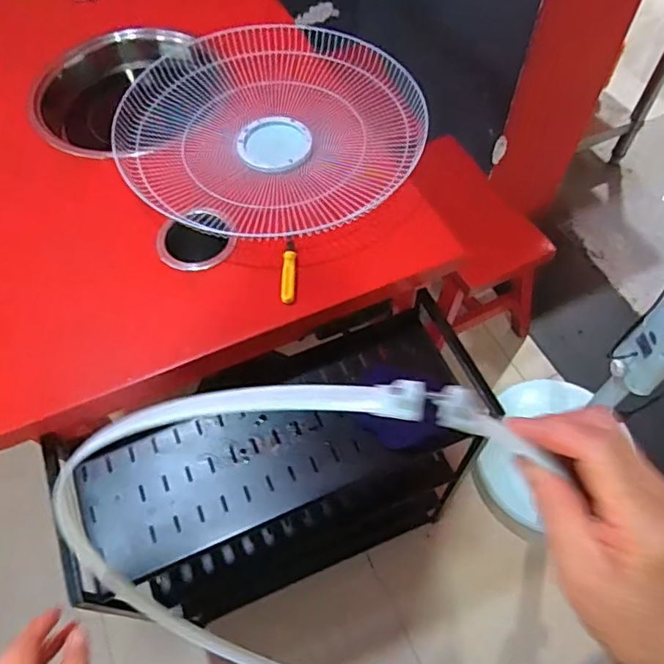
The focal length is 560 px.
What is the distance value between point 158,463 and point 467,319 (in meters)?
0.870

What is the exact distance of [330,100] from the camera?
3.226ft

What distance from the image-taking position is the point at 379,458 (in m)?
0.785

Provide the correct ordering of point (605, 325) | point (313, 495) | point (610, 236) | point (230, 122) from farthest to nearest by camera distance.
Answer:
point (610, 236), point (605, 325), point (230, 122), point (313, 495)

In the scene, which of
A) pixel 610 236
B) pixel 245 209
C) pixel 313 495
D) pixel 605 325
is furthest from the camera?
pixel 610 236

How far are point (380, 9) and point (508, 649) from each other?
1713 mm

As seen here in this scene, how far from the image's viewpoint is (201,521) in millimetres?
741

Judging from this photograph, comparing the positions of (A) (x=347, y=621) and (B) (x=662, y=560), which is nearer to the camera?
(B) (x=662, y=560)

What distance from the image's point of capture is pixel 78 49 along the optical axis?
1.053 metres

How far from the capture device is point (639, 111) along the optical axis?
5.587 feet

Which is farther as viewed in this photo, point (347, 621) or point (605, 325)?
point (605, 325)

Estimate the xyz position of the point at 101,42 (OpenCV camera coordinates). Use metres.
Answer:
(-0.434, -0.545, 1.060)

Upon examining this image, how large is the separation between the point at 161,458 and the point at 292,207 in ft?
1.356

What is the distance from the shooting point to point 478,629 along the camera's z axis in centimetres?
116.7

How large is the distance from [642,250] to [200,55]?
50.53 inches

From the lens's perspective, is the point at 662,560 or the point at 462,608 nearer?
the point at 662,560

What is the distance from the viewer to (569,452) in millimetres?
270

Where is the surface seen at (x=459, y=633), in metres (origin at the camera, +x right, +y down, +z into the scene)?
(0.269, 0.639, 1.193)

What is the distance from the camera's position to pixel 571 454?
269 millimetres

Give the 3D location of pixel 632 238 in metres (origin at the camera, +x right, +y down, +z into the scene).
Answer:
(0.865, -0.269, 1.619)

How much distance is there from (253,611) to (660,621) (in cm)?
115.7

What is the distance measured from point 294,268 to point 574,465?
1.880 feet

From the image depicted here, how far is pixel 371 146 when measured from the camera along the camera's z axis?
35.92 inches
